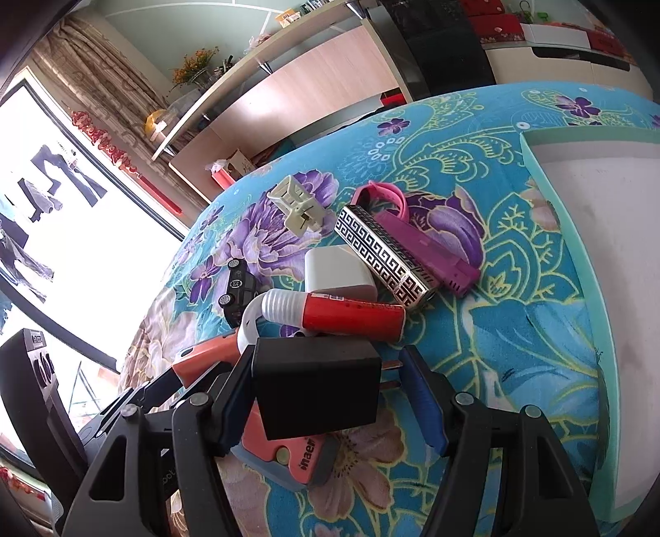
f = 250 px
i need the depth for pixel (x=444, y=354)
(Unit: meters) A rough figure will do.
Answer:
Depth: 0.11 m.
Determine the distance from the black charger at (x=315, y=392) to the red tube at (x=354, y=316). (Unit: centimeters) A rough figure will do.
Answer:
Around 5 cm.
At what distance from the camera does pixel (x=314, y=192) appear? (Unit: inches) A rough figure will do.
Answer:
I'd estimate 11 in.
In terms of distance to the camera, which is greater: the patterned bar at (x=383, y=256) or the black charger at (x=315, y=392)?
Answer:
The patterned bar is further away.
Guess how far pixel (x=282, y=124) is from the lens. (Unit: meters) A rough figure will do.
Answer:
Roughly 1.27 m from the viewpoint.
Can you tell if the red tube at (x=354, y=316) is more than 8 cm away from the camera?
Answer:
Yes.
